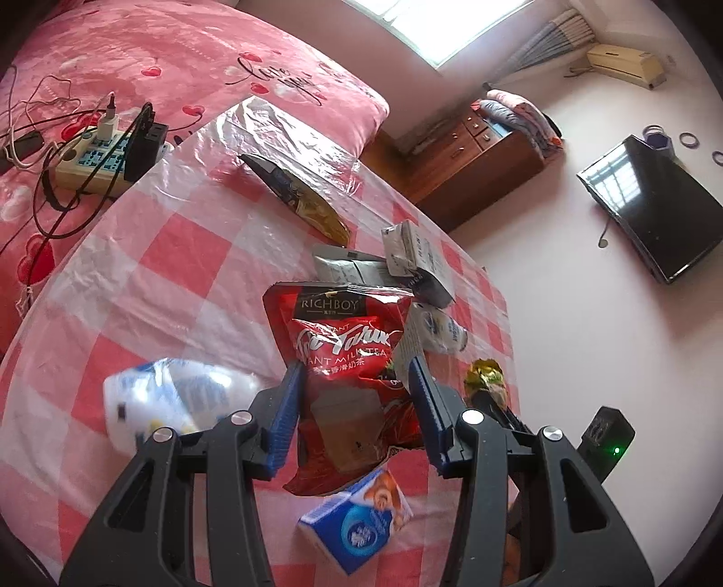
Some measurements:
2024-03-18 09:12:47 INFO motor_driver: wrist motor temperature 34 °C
**Would the checked table at (181, 253) be farther from the viewpoint than the red milk tea packet at (344, 361)? Reply YES or NO.**
YES

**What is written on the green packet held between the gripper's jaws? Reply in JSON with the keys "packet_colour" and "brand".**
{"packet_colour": "red, not green", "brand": "RICHBOY"}

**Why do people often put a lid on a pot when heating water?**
A lid keeps the heat in, so the water boils sooner.

**Between the checked table at (181, 253) and the blue tissue pack at (357, 519), what's the distance?**
21.6 cm

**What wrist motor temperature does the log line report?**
The log line reports a wrist motor temperature of 34 °C.

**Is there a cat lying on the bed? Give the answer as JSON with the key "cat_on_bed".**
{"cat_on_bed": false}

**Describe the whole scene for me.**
A gripper holds a shiny packet above a table with a red and white checked cover, where a bottle, some boxes and other packets are lying. Beside the table is a bed with a pink cover and a power strip full of cables. Farther back are a wooden dresser with folded fabric on top, a bright window and a dark screen on a pale wall.

